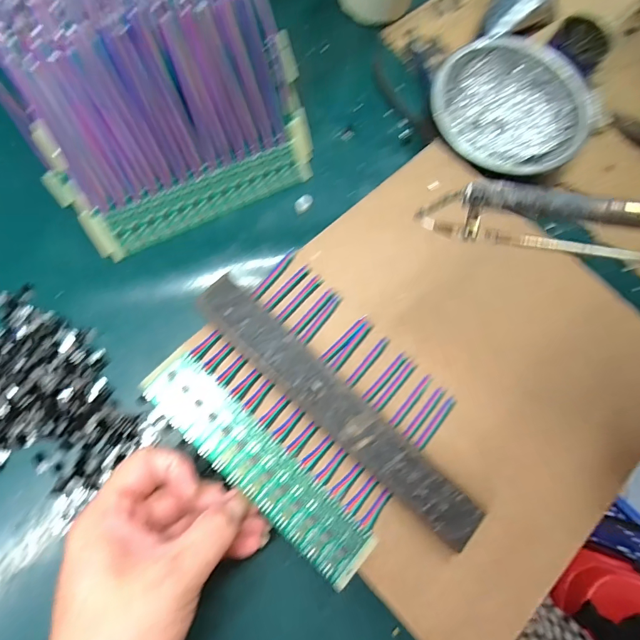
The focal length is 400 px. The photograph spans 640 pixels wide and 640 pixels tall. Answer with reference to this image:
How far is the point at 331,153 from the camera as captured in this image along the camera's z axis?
0.345 meters

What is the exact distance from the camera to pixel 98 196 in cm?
28.5

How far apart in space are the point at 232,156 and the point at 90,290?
0.145m

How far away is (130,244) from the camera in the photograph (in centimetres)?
30.0

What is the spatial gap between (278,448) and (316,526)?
49 mm

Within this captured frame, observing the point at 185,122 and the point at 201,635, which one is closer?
the point at 201,635

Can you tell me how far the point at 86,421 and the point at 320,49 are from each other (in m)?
0.373

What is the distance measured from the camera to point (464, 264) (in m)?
0.275

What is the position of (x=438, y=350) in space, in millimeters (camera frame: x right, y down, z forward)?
(79, 20, 268)

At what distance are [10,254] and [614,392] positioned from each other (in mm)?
425

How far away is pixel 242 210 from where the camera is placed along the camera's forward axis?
32.6cm

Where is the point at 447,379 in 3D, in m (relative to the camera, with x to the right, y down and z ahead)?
(0.083, 0.039, 0.264)

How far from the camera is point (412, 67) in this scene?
377mm

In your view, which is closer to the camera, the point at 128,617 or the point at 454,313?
the point at 128,617

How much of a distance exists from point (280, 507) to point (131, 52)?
29.9 cm

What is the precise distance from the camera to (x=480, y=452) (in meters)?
0.257

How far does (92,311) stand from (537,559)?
0.332 metres

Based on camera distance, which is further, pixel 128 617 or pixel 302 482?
pixel 302 482

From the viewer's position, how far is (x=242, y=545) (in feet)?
0.755

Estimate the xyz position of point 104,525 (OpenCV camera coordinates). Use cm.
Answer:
(-10.4, 9.9, 19.5)

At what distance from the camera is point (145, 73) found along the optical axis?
26.7cm

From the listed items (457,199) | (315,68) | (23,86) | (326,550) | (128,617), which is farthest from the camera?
(315,68)

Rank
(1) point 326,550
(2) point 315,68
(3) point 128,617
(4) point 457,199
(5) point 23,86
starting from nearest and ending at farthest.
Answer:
(3) point 128,617, (4) point 457,199, (1) point 326,550, (5) point 23,86, (2) point 315,68
